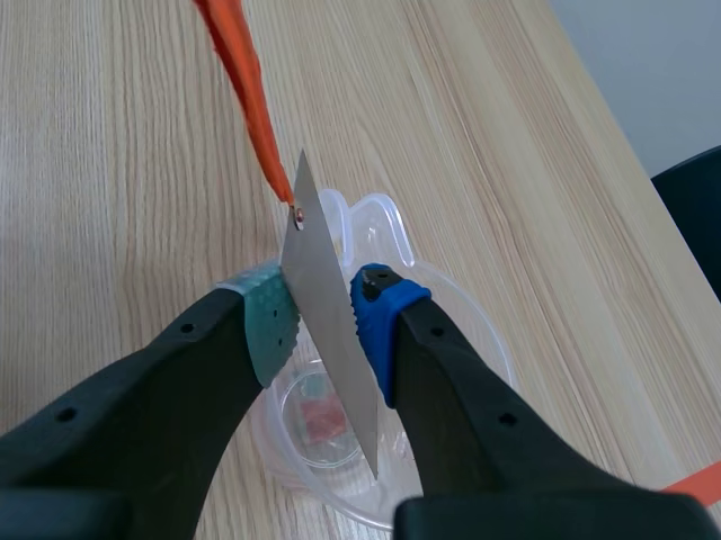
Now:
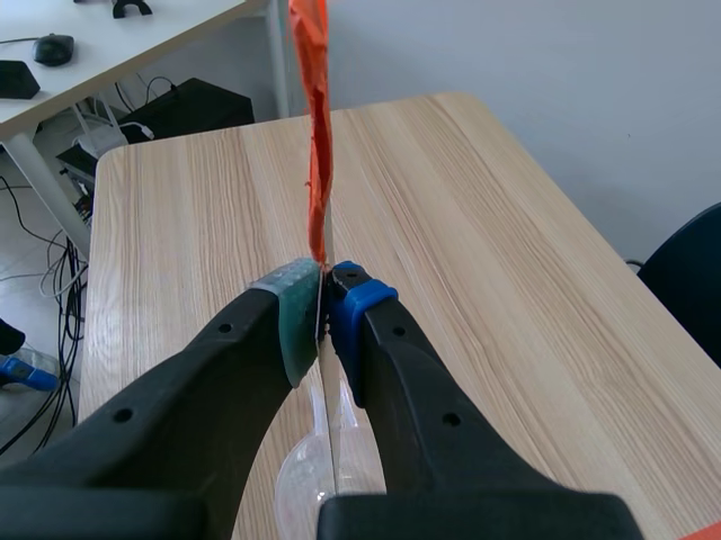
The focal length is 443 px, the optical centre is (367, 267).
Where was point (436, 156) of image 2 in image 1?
out of view
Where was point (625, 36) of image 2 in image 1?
out of view
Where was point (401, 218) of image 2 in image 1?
[419, 35]
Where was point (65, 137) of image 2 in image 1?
out of view
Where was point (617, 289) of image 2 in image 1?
[641, 200]
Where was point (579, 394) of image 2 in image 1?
[605, 303]
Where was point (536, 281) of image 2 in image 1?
[566, 165]
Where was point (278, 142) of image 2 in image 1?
out of view
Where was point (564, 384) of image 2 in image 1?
[591, 288]
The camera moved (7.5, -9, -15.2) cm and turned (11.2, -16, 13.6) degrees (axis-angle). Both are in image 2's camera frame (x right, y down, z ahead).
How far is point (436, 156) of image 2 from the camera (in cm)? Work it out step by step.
In image 1: out of view, so can't triangulate
Estimated depth ≈ 64.9 cm
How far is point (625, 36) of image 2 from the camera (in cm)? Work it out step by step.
In image 1: out of view, so can't triangulate
Estimated depth ≈ 84.4 cm
